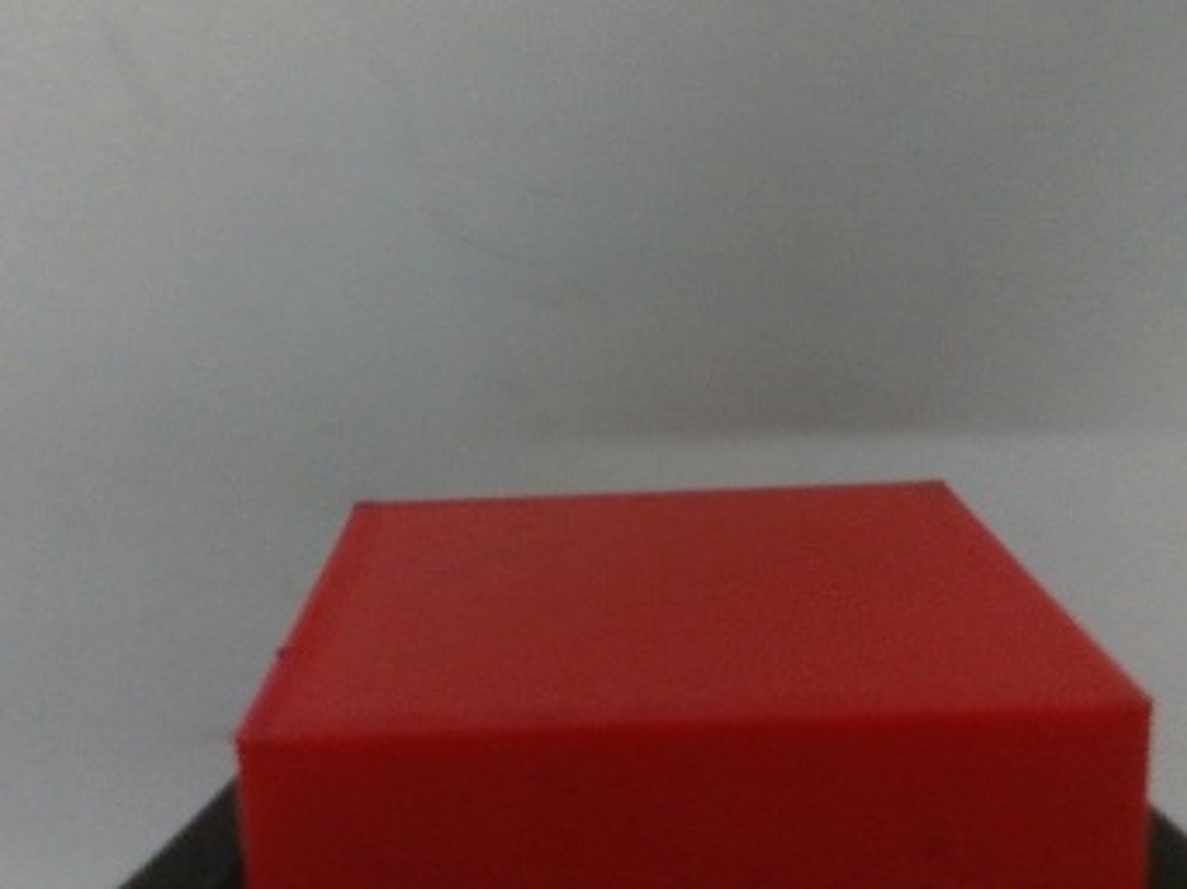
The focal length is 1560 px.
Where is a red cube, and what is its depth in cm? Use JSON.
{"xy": [697, 745], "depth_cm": 9.0}
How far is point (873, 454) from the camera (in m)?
0.19
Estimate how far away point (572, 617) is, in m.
0.11
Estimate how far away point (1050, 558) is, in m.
0.19
